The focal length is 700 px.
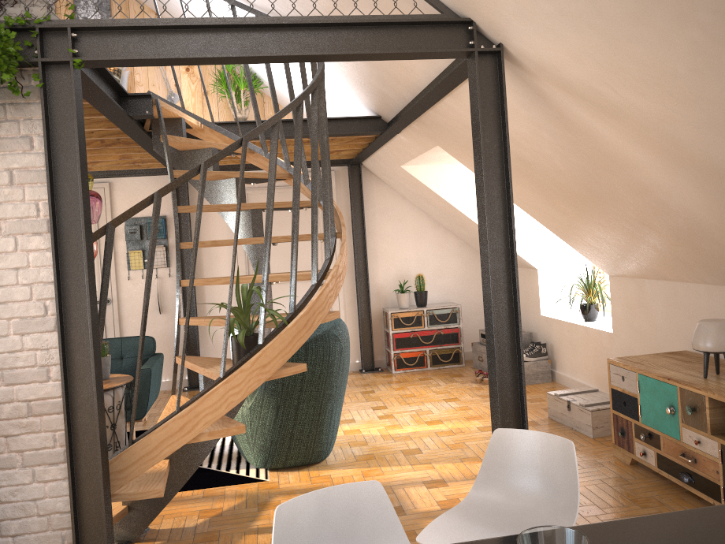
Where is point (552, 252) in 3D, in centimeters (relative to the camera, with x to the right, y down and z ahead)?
(192, -20, 705)

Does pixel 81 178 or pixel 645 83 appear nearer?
pixel 645 83

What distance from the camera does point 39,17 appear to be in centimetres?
285

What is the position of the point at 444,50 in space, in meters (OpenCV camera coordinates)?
(0.38, -1.02, 3.17)

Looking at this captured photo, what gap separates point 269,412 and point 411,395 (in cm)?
232

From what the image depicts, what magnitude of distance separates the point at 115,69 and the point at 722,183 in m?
6.02

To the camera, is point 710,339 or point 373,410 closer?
point 710,339

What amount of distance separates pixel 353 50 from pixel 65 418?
204 centimetres

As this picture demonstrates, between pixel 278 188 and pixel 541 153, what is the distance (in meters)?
4.23

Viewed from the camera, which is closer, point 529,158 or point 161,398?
point 529,158

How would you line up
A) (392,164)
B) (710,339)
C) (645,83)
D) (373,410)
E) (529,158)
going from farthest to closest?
(392,164)
(373,410)
(529,158)
(710,339)
(645,83)

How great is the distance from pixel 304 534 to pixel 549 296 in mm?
5639

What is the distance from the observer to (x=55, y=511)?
3096mm

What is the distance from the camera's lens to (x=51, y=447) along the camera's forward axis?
3.08 m

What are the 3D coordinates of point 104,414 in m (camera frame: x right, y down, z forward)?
(-1.14, 0.62, 3.13)

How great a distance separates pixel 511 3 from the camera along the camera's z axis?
9.33 ft

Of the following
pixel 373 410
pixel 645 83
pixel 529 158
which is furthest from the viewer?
pixel 373 410

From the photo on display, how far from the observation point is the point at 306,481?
451cm

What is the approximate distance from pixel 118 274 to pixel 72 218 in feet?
15.9

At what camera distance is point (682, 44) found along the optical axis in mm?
2382

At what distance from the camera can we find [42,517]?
122 inches

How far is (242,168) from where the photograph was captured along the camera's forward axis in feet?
11.3

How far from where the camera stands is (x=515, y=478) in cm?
228
